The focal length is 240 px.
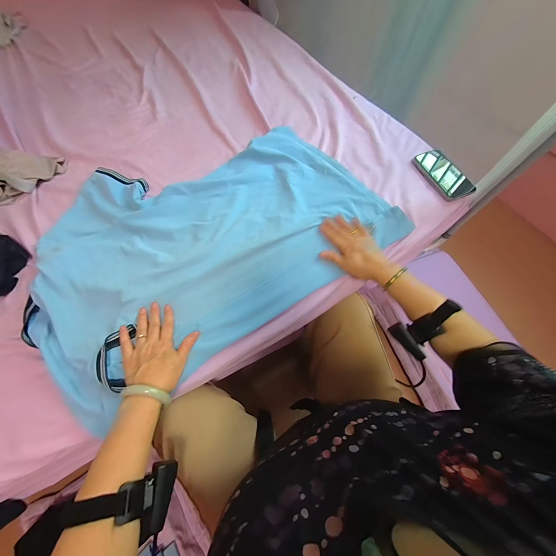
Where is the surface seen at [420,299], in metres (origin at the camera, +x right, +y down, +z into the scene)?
(0.237, 0.035, 0.391)

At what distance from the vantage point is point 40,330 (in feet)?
1.336

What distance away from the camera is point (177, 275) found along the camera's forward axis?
0.467 m

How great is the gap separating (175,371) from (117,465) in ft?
0.402

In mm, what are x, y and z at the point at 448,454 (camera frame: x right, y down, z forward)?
(141, 146, 195)

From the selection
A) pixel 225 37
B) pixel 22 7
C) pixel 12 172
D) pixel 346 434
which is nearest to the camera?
pixel 346 434

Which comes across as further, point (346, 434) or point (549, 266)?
point (549, 266)

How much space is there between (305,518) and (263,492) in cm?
5.0

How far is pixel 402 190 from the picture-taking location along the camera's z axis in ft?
1.807

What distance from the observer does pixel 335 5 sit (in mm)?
1008

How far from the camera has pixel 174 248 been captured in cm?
49.2

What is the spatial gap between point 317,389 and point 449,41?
49.97 inches

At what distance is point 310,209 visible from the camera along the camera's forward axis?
0.535 m

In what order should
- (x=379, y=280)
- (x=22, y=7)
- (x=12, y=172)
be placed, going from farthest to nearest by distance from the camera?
(x=22, y=7), (x=12, y=172), (x=379, y=280)

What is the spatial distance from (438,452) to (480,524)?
0.173 feet

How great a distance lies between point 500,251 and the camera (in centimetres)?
118.1

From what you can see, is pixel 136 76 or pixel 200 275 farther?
pixel 136 76

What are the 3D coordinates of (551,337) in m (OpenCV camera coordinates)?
(1.402, 0.305, 1.206)

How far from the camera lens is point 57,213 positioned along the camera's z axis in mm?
546

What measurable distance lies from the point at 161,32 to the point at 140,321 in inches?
43.94

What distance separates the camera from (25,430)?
0.366 meters

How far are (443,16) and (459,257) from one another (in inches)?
43.39

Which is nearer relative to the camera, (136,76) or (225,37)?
(136,76)
